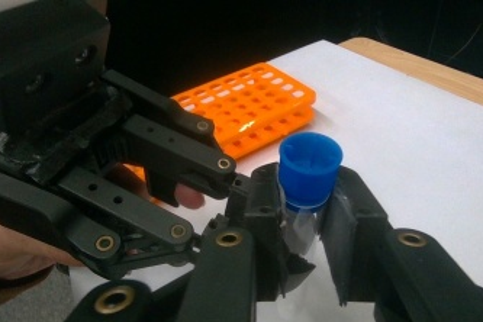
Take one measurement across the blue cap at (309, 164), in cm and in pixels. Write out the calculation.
Physical size ~ 1.9 cm
Edges: (307, 207), (312, 132)
Size in pixels = sqrt((312 - 307)**2 + (207 - 132)**2) = 75 px
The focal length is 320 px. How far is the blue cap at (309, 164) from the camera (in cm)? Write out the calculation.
Depth = focal length * physical size / size in pixels = 320 * 1.9 / 75 = 8.1 cm
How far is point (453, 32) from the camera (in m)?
1.345
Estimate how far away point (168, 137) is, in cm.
13.8
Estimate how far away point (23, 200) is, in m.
0.106
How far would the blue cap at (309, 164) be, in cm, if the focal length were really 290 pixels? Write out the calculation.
Depth = focal length * physical size / size in pixels = 290 * 1.9 / 75 = 7.3 cm
